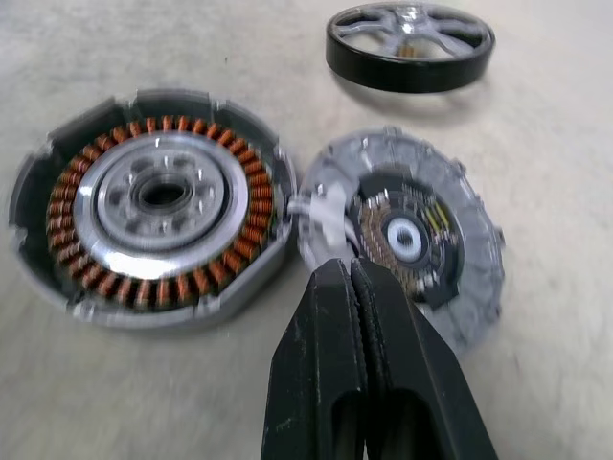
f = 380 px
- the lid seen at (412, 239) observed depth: 6 in
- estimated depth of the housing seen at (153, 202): 5 in
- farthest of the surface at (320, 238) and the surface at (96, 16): the surface at (96, 16)
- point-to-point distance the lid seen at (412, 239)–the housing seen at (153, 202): 4 in
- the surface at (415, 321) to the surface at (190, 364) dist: 3 in
